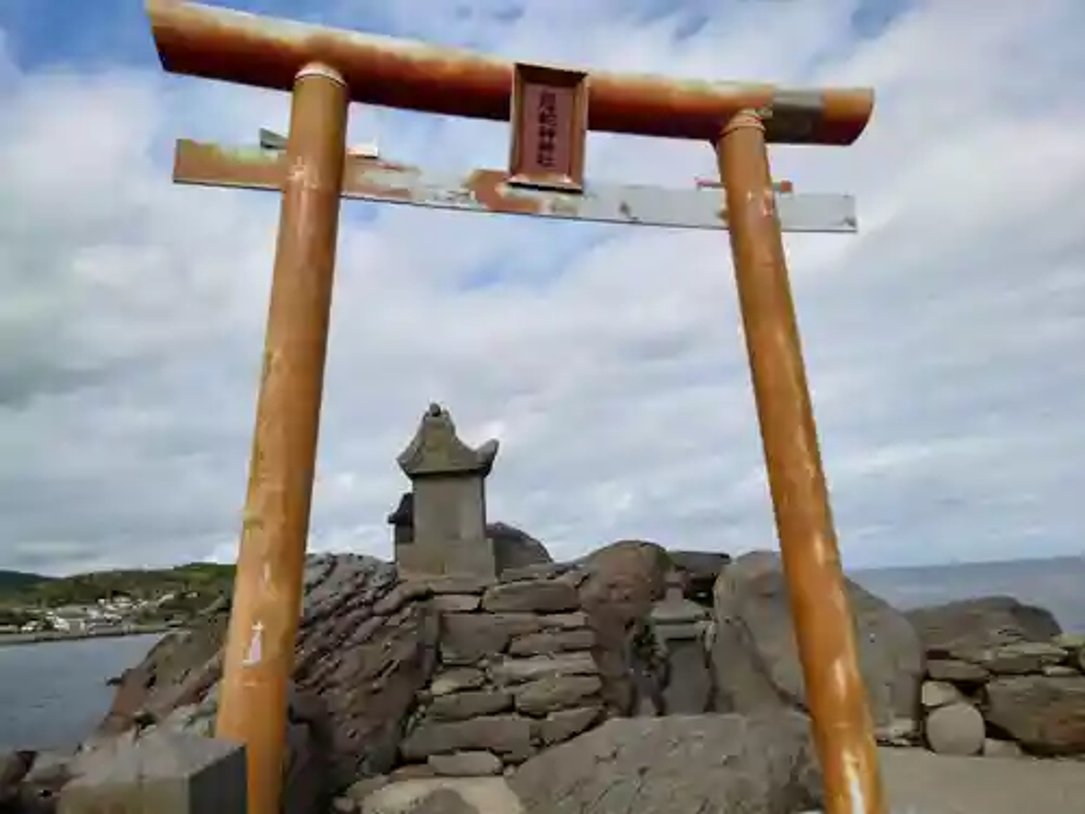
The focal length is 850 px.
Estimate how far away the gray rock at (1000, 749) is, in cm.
596.5
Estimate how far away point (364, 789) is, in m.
5.133
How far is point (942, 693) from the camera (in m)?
6.268
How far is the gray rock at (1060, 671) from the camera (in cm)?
610.2
